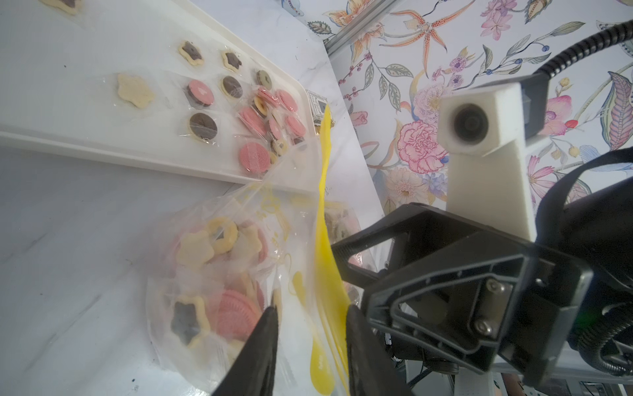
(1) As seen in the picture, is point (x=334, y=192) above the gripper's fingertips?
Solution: Yes.
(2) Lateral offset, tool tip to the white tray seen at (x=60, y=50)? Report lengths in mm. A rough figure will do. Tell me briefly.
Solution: 209 millimeters to the left or so.
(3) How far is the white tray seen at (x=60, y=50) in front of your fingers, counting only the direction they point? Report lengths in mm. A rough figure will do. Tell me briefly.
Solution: Still 150 millimeters.
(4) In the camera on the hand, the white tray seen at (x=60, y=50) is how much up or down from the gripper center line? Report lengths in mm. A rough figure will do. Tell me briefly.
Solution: Looks like 104 millimeters up.
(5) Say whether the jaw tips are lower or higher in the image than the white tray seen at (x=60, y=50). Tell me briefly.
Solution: In the image, the jaw tips appear lower than the white tray seen at (x=60, y=50).
